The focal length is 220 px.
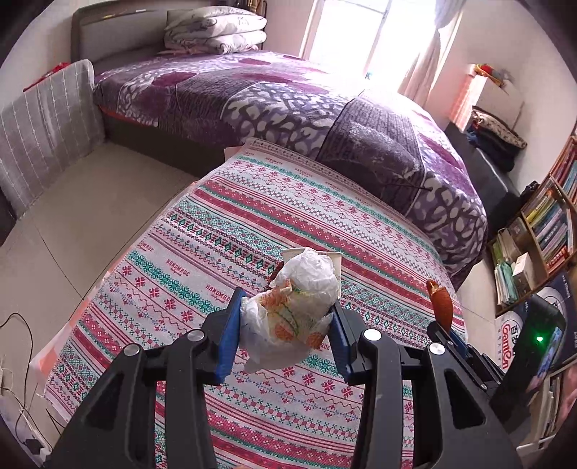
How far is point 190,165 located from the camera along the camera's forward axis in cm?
70.7

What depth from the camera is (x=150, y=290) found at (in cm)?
25.4

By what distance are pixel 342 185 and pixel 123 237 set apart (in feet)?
2.146

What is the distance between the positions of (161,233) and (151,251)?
0.034 m

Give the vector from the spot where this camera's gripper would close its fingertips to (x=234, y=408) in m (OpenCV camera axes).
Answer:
(-0.056, 0.160, 0.065)

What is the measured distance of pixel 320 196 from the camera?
0.421 metres

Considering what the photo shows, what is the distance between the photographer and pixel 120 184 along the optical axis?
0.688 m

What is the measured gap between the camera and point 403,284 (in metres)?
0.342

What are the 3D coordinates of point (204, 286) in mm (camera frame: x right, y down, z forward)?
(-106, 63, 278)

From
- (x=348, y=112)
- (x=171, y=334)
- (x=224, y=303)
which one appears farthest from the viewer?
(x=348, y=112)

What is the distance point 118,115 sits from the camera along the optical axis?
0.641 m

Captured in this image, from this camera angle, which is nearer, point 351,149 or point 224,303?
point 224,303

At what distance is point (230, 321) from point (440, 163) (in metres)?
0.719

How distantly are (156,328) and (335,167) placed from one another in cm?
48.4

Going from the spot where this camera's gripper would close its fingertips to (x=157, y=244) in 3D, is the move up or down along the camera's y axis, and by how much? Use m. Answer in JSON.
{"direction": "up", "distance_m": 0.026}

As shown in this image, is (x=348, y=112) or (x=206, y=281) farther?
(x=348, y=112)

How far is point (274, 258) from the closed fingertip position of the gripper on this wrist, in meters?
0.193

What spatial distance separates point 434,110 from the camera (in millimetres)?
1655

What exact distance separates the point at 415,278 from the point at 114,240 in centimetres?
80.7

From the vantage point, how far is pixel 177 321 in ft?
0.794

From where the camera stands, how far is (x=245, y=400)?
205mm

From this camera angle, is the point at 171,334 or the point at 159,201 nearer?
the point at 171,334

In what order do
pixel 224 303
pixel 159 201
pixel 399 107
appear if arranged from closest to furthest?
pixel 224 303 → pixel 159 201 → pixel 399 107

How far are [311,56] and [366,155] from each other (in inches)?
92.33

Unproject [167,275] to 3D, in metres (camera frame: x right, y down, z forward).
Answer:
(-0.160, 0.050, 0.273)

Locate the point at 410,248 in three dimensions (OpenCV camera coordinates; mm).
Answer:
(257, 20, 403)

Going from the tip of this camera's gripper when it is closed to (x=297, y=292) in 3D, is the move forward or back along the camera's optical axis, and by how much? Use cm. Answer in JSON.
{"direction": "back", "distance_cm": 3.6}
